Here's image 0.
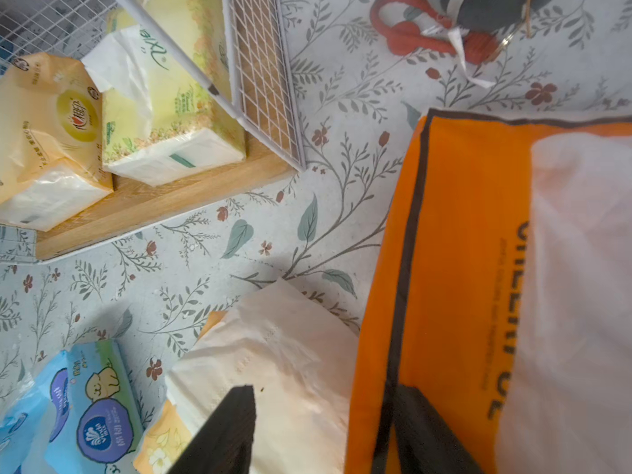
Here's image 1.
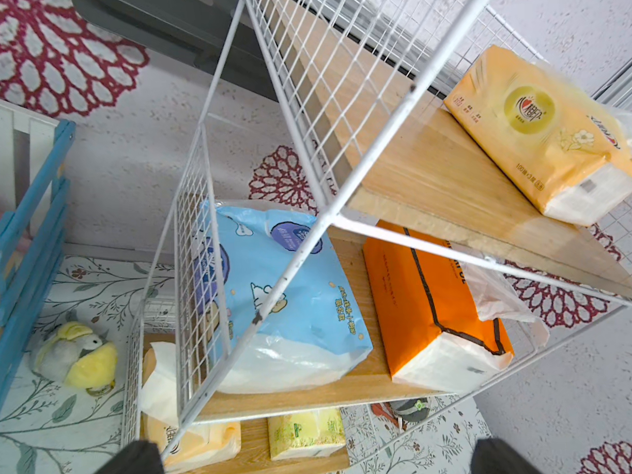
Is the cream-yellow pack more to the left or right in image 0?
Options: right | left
left
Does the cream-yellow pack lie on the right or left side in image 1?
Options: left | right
right
